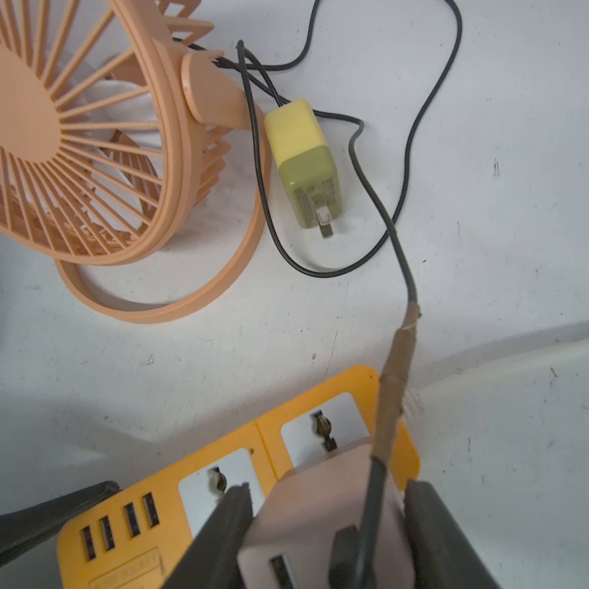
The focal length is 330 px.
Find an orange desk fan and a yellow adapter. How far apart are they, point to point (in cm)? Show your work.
Orange desk fan: pixel (65, 117), depth ≈ 12.4 cm
Yellow adapter: pixel (304, 160), depth ≈ 15.4 cm
Difference across the image ≈ 9.1 cm
Depth difference = 15.4 - 12.4 = 3.0 cm
Straight-line distance = √(difference across the image² + depth difference²) = √(9.1² + 3.0²) = 9.6 cm
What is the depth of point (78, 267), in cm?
20.8
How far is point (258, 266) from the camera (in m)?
0.19
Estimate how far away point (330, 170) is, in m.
0.15
